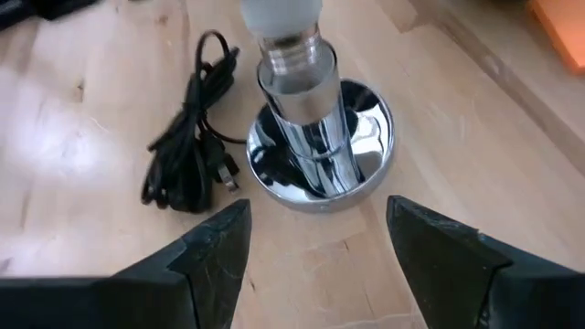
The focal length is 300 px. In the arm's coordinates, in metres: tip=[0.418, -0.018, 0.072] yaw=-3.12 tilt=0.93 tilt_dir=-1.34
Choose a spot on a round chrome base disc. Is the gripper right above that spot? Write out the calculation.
Round chrome base disc: pixel (370, 122)
Spot straight below the gripper: (344, 263)
Gap right in the picture ≈ 0.027 m
Gap up in the picture ≈ 0.080 m
Picture right, in the arm's axes = (cos(yaw), sin(yaw)) = (cos(-3.12), sin(-3.12)) = (-1.000, -0.022)
Picture up, in the arm's axes = (-sin(yaw), cos(yaw)) = (0.022, -1.000)
Move = gap right * picture right + gap up * picture up = 0.027 * (-1.000, -0.022) + 0.080 * (0.022, -1.000) = (-0.025, -0.081) m
Target = tip + move = (0.418, -0.018) + (-0.025, -0.081) = (0.393, -0.099) m
Length of the move = sqrt((-0.025)^2 + (-0.081)^2) = 0.085 m
Lined up (within 0.02 m)? 0.085 >= 0.02, so no
